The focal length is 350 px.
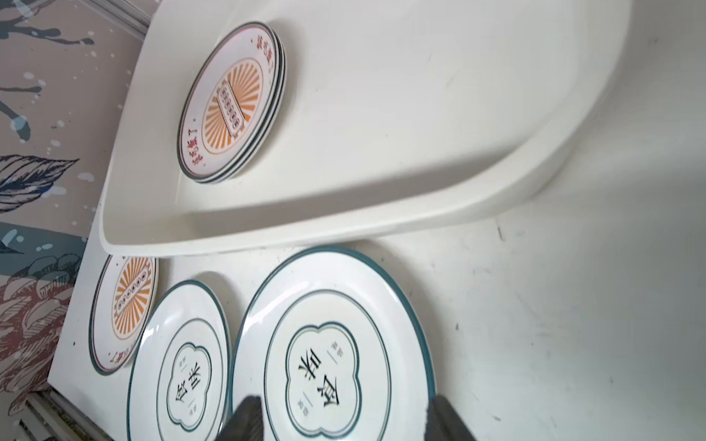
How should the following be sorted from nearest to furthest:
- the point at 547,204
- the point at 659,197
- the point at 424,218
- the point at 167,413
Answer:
the point at 424,218 < the point at 659,197 < the point at 547,204 < the point at 167,413

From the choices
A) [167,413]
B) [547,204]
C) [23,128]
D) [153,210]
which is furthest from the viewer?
[23,128]

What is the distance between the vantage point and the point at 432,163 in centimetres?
24.5

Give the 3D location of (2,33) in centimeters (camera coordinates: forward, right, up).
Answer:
(60.4, -62.8, 31.4)

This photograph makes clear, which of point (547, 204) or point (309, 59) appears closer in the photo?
point (547, 204)

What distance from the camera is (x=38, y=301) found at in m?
0.638

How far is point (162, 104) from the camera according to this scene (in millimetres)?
442

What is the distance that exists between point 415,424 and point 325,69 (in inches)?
11.25

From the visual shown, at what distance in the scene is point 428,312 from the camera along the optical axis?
22.7 cm

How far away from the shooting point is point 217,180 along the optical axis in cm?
36.5

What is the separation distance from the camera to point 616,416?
16.3cm

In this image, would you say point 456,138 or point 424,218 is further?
point 456,138

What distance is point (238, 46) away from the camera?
1.353 feet

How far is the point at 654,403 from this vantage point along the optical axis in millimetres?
157

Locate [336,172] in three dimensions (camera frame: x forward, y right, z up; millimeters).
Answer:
(299, -14, 39)

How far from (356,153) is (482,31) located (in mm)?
121

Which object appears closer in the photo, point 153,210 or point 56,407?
point 153,210

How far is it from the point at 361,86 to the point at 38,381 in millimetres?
773

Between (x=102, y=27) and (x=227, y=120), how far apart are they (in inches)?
23.01

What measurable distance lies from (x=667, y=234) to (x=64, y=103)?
2.964 ft

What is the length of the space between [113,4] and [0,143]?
0.345m

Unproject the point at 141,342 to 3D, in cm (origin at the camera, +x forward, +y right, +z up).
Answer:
(39.6, -24.0, -12.9)

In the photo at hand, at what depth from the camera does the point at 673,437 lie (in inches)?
5.98
